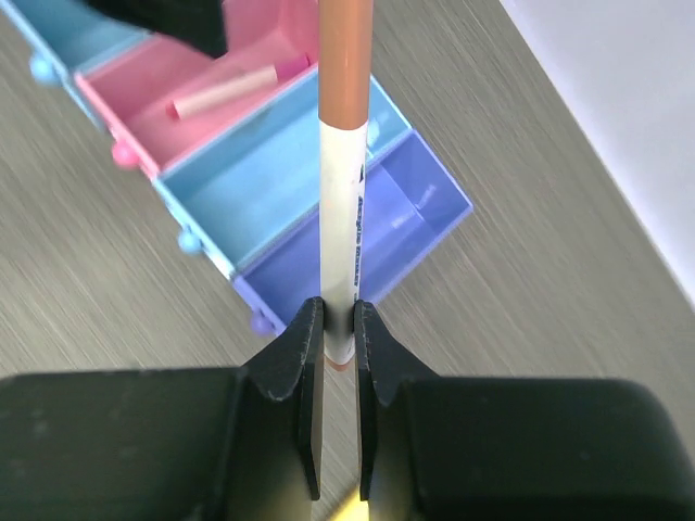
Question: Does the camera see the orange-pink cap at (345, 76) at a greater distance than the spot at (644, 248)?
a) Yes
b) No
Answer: b

